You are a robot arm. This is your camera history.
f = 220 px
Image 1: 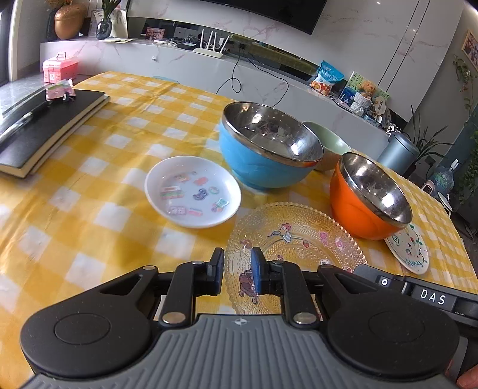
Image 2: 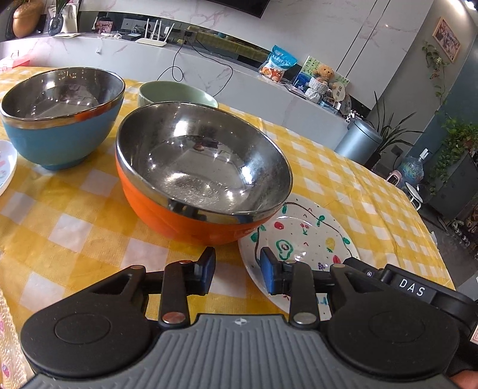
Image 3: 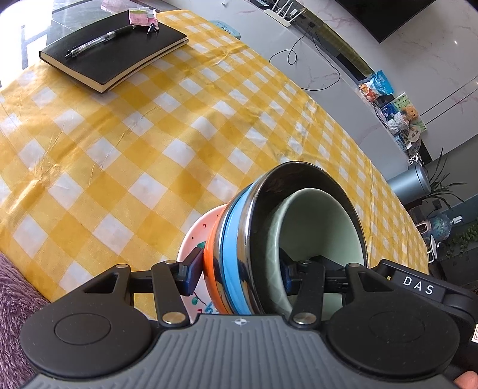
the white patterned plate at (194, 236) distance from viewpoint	18.2 cm.
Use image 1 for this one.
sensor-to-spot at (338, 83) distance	137.8 cm.
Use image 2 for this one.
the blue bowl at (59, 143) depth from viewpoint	12.3 cm.
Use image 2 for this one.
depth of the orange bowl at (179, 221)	10.6 cm.
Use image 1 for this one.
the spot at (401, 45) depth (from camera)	102.7 cm.
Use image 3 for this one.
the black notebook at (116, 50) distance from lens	20.3 cm.
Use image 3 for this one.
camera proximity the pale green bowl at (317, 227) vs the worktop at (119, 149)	The pale green bowl.
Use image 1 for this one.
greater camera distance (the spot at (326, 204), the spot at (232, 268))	The spot at (326, 204).
